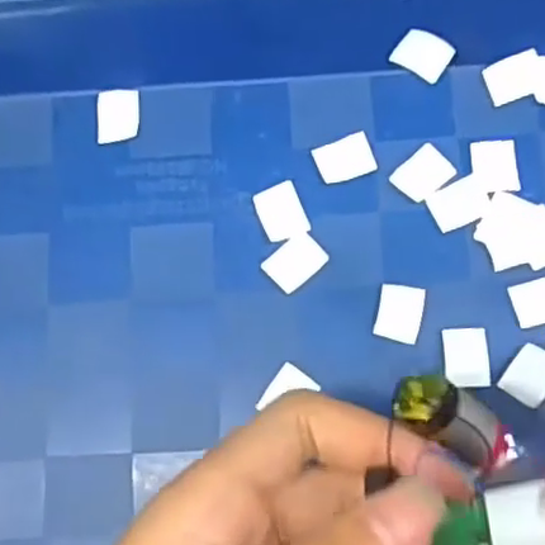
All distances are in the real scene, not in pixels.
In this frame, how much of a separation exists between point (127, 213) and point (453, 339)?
128mm

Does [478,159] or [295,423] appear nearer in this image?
[295,423]

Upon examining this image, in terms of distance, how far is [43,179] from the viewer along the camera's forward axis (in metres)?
0.31

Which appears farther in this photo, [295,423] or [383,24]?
[383,24]

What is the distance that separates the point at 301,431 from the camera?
206 millimetres

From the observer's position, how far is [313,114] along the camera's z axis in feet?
1.00

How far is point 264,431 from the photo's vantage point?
0.20m

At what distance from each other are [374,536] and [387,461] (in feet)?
0.09

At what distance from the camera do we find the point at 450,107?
30.1cm

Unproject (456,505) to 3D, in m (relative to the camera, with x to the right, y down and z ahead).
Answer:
(0.045, 0.057, 0.195)

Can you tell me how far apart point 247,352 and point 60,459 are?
0.250 ft

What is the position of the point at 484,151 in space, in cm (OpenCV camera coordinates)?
(7.9, -4.5, 29.6)

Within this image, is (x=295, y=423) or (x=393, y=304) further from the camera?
(x=393, y=304)

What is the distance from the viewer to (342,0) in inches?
11.18

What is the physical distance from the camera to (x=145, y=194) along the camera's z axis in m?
0.30

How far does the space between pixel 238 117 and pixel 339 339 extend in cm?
9.3

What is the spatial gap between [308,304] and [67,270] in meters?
0.09

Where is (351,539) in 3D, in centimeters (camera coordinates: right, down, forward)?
(1.7, 5.8, 17.3)

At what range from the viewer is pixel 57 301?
297 mm

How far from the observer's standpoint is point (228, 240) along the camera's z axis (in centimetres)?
29.5

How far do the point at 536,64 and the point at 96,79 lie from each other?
0.547ft
